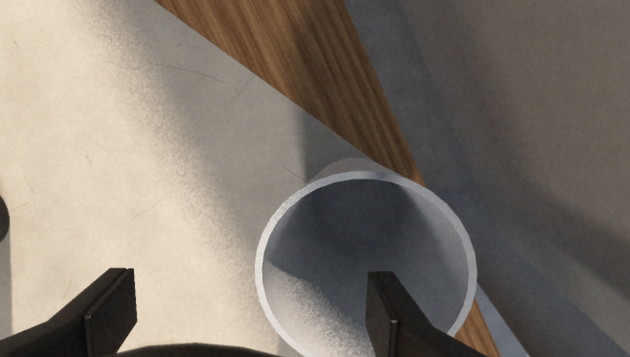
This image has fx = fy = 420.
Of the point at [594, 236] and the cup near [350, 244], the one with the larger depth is the point at [594, 236].
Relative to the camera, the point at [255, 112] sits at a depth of 0.265 meters.
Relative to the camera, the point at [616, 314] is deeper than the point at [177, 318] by 0.359 meters.
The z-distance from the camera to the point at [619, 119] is 0.432 meters.
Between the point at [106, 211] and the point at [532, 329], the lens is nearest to the point at [106, 211].
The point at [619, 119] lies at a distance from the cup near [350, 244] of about 0.332 meters.
